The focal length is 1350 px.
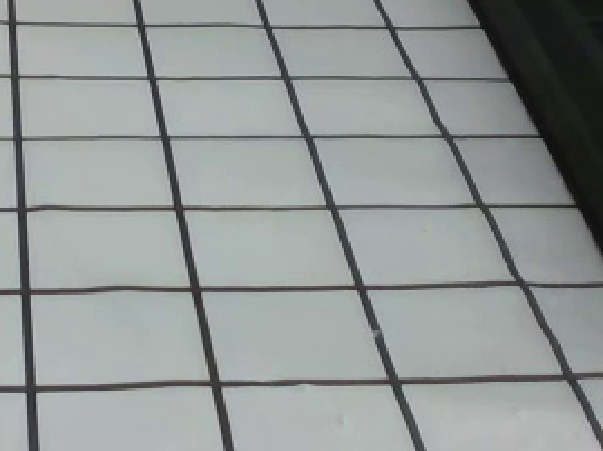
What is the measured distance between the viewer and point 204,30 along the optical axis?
0.505 metres

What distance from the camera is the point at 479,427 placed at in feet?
1.146

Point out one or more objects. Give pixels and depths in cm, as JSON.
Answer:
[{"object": "gridded table", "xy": [121, 340], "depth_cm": 35.5}]

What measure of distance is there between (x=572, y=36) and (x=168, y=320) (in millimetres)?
186

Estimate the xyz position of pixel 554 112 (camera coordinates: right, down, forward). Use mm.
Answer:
(84, -37, 468)

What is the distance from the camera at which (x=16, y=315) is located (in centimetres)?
35.7

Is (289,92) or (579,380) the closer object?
(579,380)

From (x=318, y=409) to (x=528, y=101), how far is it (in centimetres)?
18.5

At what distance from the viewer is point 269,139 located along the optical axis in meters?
0.449

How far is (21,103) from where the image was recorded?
0.444 m

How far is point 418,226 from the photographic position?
420mm

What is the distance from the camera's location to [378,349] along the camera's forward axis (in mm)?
368

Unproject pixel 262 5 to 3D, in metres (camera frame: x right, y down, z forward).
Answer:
(-0.015, -0.085, 0.529)

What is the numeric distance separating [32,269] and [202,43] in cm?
15.1

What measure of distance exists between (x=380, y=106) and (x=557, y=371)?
0.455 ft

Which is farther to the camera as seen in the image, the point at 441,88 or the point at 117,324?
the point at 441,88

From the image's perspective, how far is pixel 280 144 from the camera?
44.7 cm
